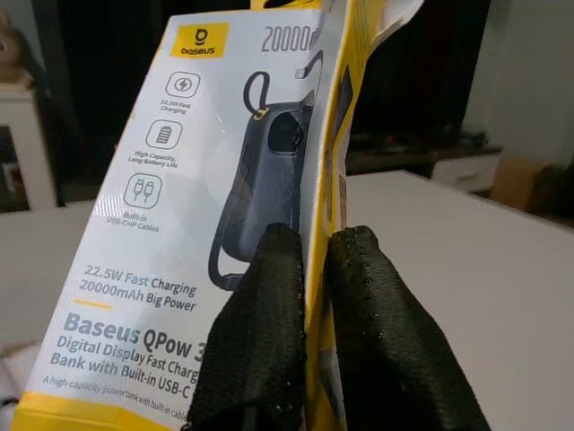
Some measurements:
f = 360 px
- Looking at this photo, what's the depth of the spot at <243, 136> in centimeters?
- 12.6 centimetres
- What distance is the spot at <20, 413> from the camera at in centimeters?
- 9.9 centimetres
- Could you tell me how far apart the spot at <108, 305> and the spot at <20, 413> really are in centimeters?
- 3.4 centimetres
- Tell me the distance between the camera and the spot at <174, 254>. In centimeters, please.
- 11.3 centimetres
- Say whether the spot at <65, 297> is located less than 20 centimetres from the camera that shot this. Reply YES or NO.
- YES
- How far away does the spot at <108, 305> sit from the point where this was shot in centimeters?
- 10.9 centimetres
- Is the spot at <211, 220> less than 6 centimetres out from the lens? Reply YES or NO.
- NO
